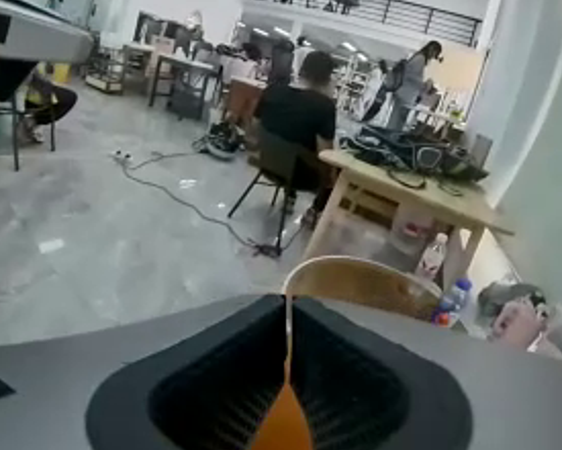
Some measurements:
**Question:** So how far away from us is the spot at (x=72, y=7) in this picture?
[A] 3.91 metres [B] 7.98 metres
**Answer:** [A] 3.91 metres

**Question:** please estimate depth for the spot at (x=283, y=146)
[A] 0.50 metres [B] 1.61 metres [C] 2.88 metres [D] 0.90 metres
**Answer:** [B] 1.61 metres

**Question:** From the camera's point of view, is the spot at (x=287, y=123) or the spot at (x=364, y=244) farther away?
[A] the spot at (x=364, y=244) [B] the spot at (x=287, y=123)
**Answer:** [A] the spot at (x=364, y=244)

**Question:** Is the spot at (x=231, y=172) nearer to the camera than the spot at (x=542, y=19), or the other way round?
[A] the spot at (x=542, y=19) [B] the spot at (x=231, y=172)
**Answer:** [A] the spot at (x=542, y=19)

